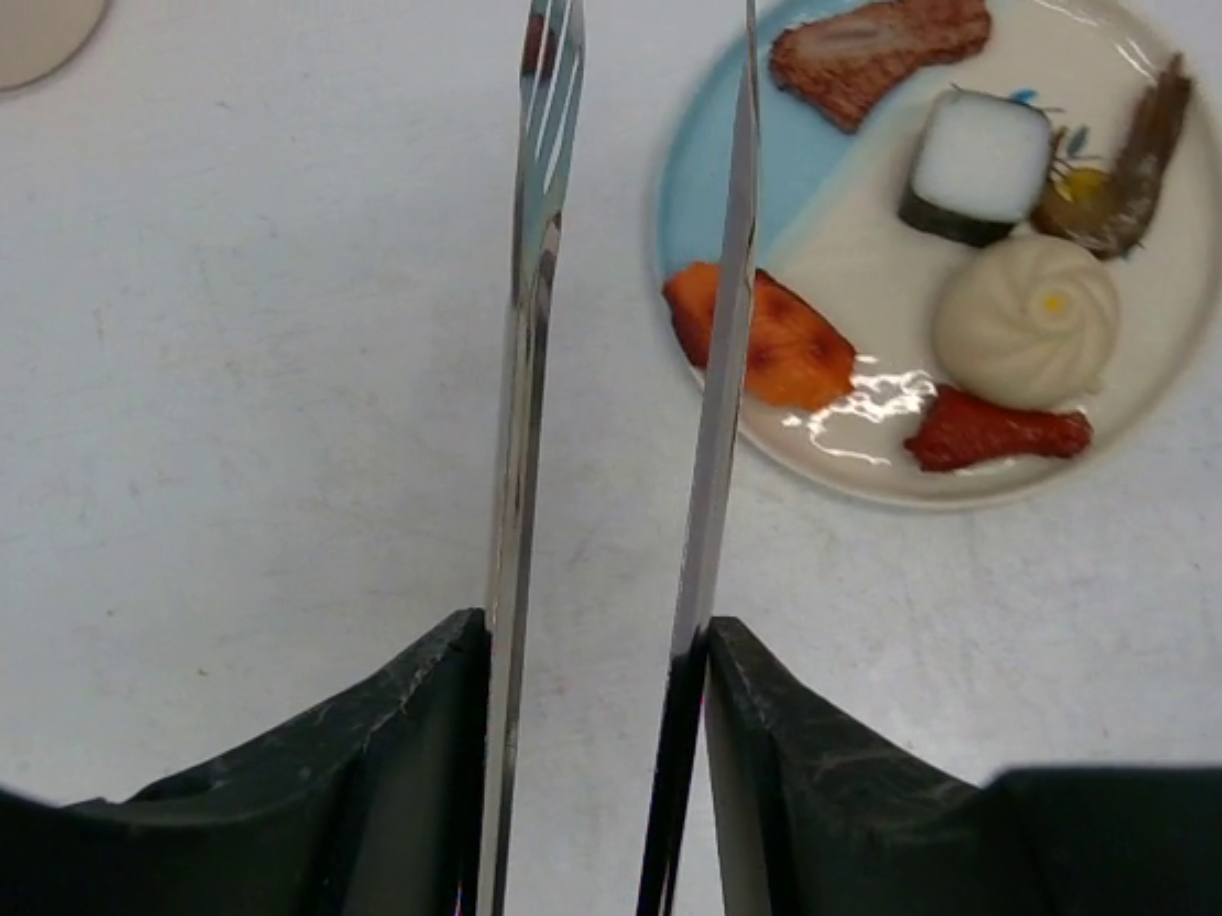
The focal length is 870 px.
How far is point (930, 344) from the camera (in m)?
0.320
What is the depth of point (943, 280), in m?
0.320
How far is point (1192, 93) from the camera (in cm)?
30.5
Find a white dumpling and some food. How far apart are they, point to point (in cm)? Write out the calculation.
White dumpling: at (1027, 318), depth ≈ 28.1 cm
Food: at (846, 60), depth ≈ 31.7 cm
Offset across the image ≈ 11.6 cm
Depth offset = 31.7 - 28.1 = 3.6 cm
Straight-line distance = sqrt(offset across the image^2 + depth offset^2) = sqrt(11.6^2 + 3.6^2) = 12.1 cm
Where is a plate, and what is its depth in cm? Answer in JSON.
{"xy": [1075, 56], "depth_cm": 32.0}
